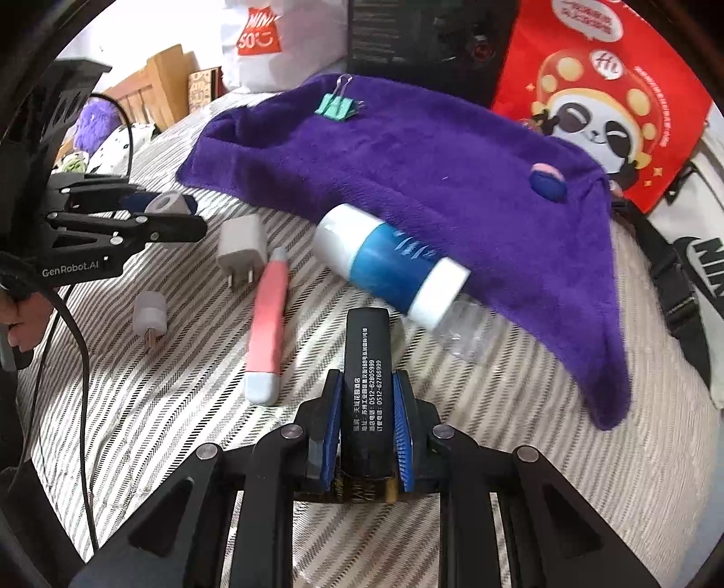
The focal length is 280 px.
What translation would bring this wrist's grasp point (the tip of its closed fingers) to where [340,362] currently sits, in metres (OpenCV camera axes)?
(-0.014, -0.010, 0.003)

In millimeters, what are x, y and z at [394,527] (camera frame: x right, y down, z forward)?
(12, 98, 94)

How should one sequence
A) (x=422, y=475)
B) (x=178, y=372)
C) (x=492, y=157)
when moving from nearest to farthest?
(x=422, y=475), (x=178, y=372), (x=492, y=157)

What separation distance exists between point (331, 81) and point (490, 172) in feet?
0.735

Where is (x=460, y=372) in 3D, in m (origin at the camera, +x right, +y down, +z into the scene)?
(0.046, 0.033, 0.130)

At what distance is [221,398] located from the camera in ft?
0.393

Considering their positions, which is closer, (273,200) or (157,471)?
(157,471)

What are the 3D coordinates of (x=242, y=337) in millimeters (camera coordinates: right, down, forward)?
(-66, 16, 136)

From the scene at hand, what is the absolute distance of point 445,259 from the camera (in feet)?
0.398

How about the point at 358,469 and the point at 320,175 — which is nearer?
the point at 358,469

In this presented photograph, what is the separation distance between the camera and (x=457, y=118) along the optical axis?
23.4cm

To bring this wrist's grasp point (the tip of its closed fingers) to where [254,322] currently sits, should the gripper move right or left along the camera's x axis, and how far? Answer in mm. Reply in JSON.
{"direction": "left", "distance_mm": 57}

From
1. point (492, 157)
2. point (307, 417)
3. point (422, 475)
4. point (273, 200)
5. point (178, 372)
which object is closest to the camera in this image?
point (422, 475)

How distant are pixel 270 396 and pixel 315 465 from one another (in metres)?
0.057

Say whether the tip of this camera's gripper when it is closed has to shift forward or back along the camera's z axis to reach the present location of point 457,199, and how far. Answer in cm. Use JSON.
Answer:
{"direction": "forward", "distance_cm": 5.6}

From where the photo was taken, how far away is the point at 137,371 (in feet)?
0.397

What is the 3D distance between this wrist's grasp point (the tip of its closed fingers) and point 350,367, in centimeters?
2.1

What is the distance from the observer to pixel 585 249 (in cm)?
15.6

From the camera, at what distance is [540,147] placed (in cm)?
20.5

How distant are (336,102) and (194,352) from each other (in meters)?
0.271

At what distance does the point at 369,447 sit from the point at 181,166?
28.0cm

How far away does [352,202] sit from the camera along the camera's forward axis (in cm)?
14.3

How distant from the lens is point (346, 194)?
14.2 centimetres

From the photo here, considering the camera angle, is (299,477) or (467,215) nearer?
(299,477)

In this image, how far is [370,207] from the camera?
139 mm

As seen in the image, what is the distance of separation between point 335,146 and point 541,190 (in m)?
0.188

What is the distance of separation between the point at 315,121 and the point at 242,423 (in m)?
0.283
